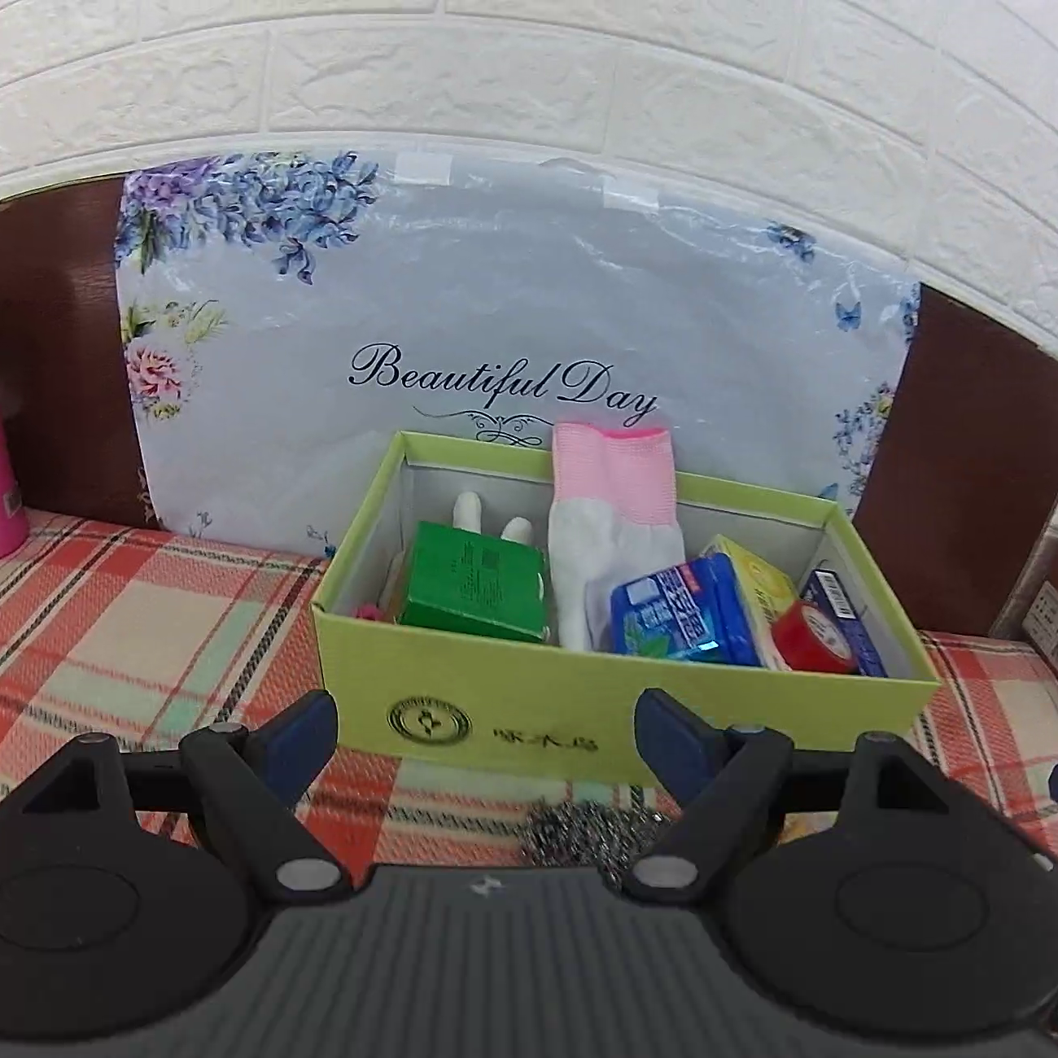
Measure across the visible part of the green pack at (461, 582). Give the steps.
Actual size ~ 6.2 cm
Endpoints: (408, 571), (542, 599)
Apparent size = sqrt((542 - 408)**2 + (599 - 571)**2) = 137 px
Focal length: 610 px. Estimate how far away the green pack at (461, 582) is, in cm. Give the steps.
Depth = focal length * actual size / apparent size = 610 * 6.2 / 137 = 27.6 cm
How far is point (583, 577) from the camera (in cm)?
27.7
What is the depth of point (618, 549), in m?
0.29
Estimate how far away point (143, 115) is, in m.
0.26
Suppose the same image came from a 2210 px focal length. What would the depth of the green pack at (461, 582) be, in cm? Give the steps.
Depth = focal length * actual size / apparent size = 2210 * 6.2 / 137 = 100.0 cm
